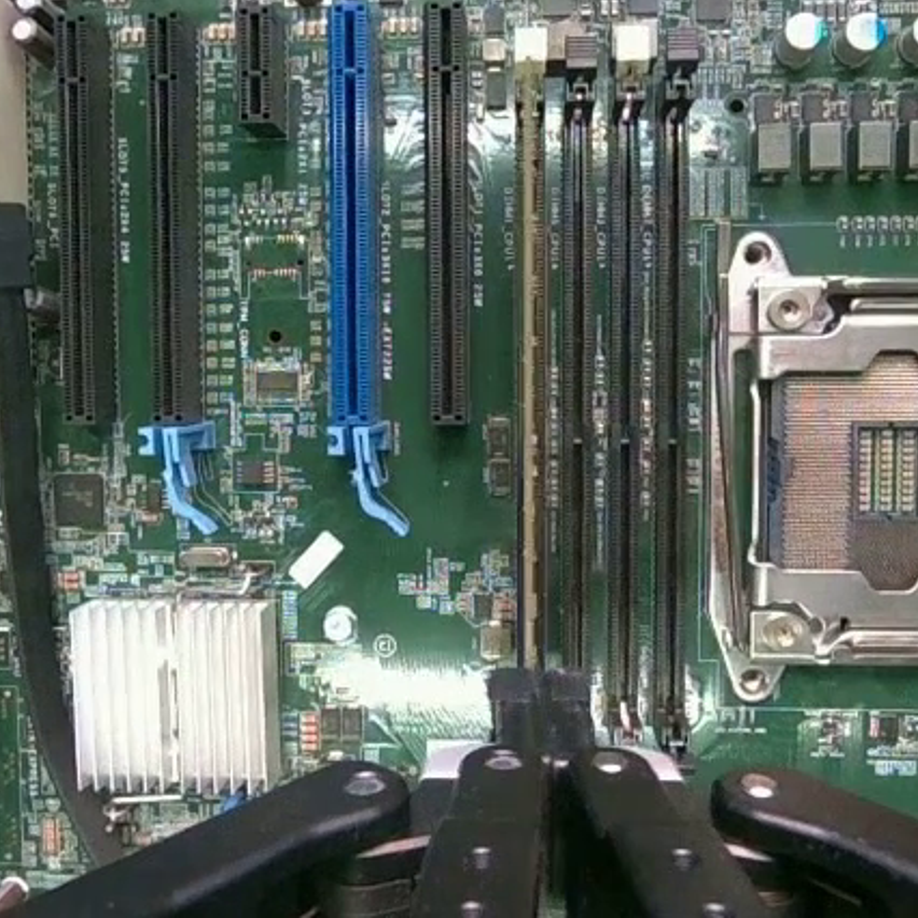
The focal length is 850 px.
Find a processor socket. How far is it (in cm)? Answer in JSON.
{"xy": [897, 406], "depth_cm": 18.2}
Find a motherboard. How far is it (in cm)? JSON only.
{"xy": [552, 281], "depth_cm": 18.7}
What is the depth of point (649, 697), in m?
0.19
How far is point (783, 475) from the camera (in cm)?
18.4
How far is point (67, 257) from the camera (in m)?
0.19
